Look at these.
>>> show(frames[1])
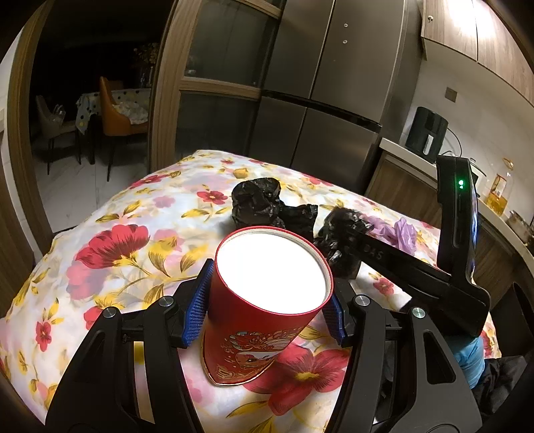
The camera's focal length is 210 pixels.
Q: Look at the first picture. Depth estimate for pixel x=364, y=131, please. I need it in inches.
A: 29.0 inches
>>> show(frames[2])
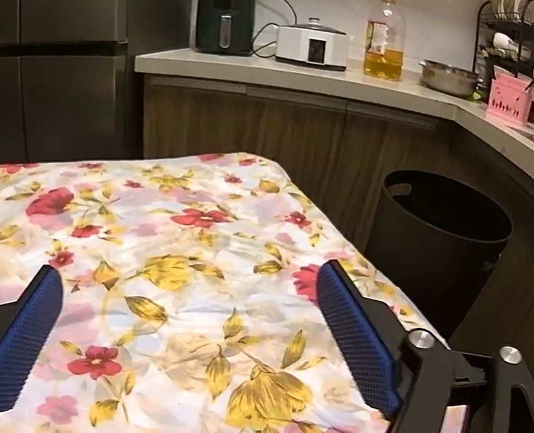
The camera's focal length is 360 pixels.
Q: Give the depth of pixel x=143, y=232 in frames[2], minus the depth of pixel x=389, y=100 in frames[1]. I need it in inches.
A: -9.1 inches
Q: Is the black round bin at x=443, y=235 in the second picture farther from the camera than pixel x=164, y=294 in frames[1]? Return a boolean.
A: true
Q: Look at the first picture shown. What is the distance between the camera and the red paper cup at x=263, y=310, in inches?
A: 2.4 inches
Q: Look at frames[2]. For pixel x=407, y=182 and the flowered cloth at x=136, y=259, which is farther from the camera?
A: pixel x=407, y=182
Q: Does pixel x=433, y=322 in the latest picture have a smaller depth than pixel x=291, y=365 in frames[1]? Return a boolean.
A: false
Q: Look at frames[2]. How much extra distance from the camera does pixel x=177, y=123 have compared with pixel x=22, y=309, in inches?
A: 38.4 inches
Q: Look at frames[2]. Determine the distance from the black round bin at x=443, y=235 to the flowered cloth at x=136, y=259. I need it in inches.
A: 14.3 inches
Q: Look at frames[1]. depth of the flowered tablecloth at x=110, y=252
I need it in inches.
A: 6.0 inches
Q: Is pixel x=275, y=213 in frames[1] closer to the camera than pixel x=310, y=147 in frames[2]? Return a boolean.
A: true
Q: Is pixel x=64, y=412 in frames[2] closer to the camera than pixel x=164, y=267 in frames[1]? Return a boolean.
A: false
